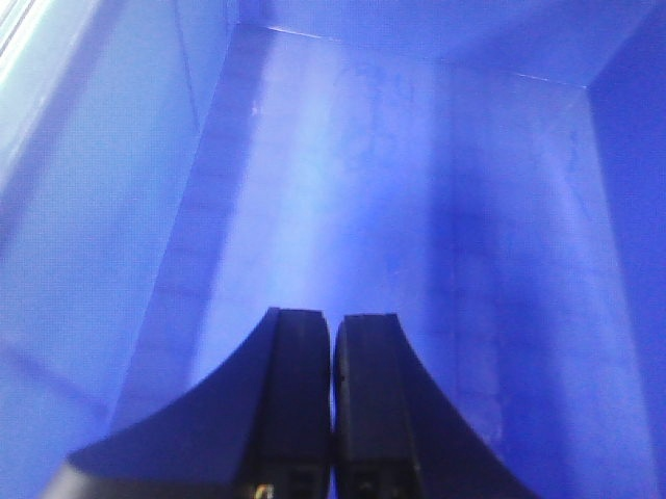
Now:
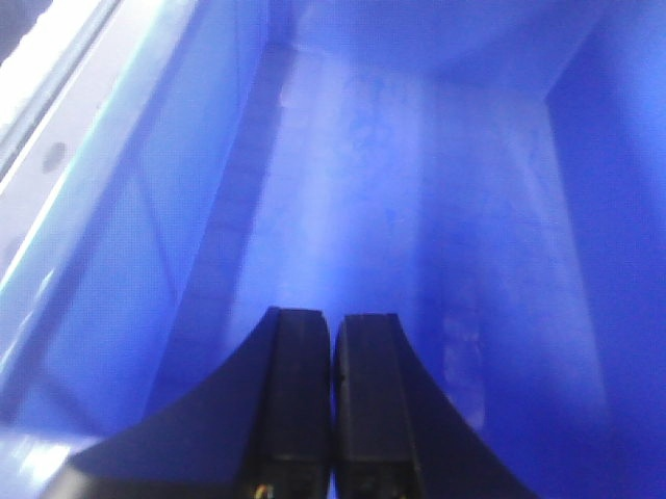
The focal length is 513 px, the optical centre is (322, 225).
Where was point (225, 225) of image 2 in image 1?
[178, 287]
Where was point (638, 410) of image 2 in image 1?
out of view
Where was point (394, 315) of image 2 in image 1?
on the gripper
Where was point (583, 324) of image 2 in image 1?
[634, 406]
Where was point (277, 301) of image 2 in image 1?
hidden
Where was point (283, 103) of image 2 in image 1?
[257, 108]
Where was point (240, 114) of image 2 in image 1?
[202, 127]
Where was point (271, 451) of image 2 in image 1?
on the gripper
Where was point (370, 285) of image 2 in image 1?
hidden
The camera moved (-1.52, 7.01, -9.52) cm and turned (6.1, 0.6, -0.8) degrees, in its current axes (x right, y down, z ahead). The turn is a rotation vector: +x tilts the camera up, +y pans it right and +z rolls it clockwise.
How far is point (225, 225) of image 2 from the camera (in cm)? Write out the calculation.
Match in image 1: (178, 287)
Lens distortion: small
With the camera's turn undone = (178, 287) rotated by (-6.1, -0.6, 0.8) degrees = (168, 342)
Shift in y = 342 − 225 = 117 px
Pixels from centre = 342 − 225 = 117 px
Depth = (focal length × move down − pixels from centre × move ahead) ÷ shift = (513 × 7.01 − 117 × (-9.52)) ÷ 117 = (3596.13 − (-1113.84)) ÷ 117 = 4709.97 ÷ 117 = 40.3 cm
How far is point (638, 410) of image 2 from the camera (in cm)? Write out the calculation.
Match in image 1: out of view, so can't triangulate
Depth ≈ 34.1 cm
